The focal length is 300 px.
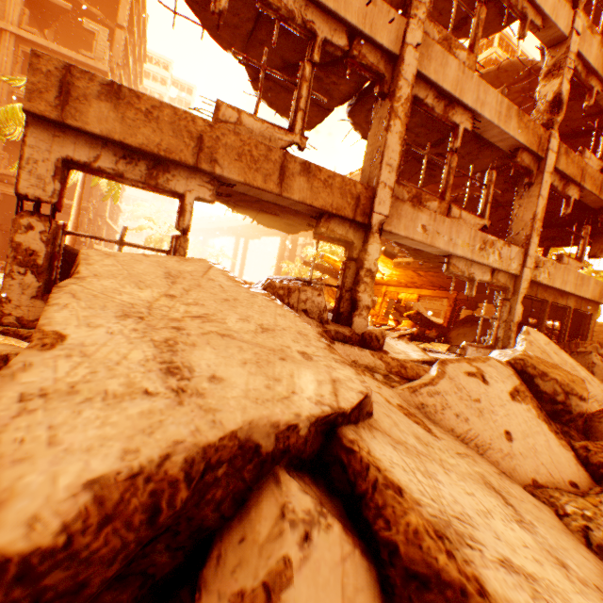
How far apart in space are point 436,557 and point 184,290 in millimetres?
2536

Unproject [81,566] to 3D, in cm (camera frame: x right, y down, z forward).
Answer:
(-71, 85, 97)

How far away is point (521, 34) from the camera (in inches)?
275

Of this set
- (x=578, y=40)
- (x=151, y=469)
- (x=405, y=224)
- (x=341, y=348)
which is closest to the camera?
(x=151, y=469)

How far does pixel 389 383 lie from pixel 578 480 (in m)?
2.24

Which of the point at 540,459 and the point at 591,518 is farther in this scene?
the point at 540,459

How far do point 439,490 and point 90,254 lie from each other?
3.41m

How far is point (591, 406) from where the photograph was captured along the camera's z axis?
5.12 metres

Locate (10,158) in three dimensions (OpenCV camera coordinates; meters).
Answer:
(-20.91, -10.27, 21.69)

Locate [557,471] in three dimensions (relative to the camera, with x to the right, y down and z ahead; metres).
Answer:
(2.90, 1.93, 3.42)

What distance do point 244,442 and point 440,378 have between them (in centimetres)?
341

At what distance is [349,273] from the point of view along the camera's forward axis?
18.1 feet

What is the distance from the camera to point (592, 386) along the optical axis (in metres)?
5.63

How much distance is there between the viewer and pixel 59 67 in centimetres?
337

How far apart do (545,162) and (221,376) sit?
9657mm

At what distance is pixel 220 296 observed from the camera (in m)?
2.95

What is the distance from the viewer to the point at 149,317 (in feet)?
6.99

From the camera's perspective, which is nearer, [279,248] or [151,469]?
[151,469]

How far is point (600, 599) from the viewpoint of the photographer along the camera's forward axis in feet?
6.02

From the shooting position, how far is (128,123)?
3705 millimetres

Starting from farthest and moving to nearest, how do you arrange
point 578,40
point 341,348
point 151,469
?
1. point 578,40
2. point 341,348
3. point 151,469

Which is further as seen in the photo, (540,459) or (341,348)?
(341,348)

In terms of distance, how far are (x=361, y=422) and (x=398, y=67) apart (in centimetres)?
606
